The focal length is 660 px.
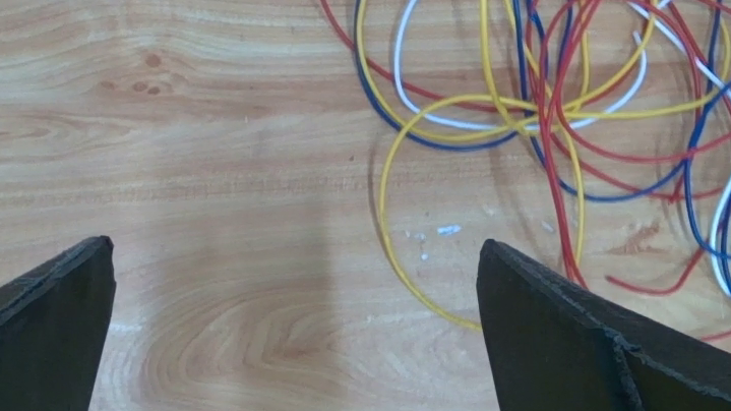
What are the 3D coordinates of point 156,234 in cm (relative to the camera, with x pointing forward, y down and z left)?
(23.0, 1.0, 7.5)

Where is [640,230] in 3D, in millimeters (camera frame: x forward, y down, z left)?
(263, 9, -104)

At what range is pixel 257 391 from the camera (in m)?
0.231

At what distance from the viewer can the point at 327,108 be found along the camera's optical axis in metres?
0.246

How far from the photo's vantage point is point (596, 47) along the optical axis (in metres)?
0.268

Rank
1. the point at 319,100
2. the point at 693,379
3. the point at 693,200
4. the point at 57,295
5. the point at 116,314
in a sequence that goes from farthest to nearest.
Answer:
the point at 693,200, the point at 319,100, the point at 116,314, the point at 57,295, the point at 693,379

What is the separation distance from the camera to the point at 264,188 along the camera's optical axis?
0.239 meters

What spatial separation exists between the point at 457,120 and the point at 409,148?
0.067 feet

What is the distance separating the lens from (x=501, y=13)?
0.262 metres

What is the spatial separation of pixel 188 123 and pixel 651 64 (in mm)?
183

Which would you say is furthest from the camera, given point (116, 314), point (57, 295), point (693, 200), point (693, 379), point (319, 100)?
point (693, 200)

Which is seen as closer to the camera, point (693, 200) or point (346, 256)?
point (346, 256)

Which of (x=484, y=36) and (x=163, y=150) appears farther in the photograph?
(x=484, y=36)

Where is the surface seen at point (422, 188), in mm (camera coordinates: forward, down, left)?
(249, -6, -20)

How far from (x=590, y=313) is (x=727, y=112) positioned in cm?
21.0

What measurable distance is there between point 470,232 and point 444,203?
0.014 metres

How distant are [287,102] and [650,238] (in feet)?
0.484

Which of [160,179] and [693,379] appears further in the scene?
[160,179]

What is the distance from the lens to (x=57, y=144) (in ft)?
0.742

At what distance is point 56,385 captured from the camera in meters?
0.109

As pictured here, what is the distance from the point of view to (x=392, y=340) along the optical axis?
0.242 meters

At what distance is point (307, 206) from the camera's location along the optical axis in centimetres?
24.1

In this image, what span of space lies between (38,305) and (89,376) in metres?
0.033
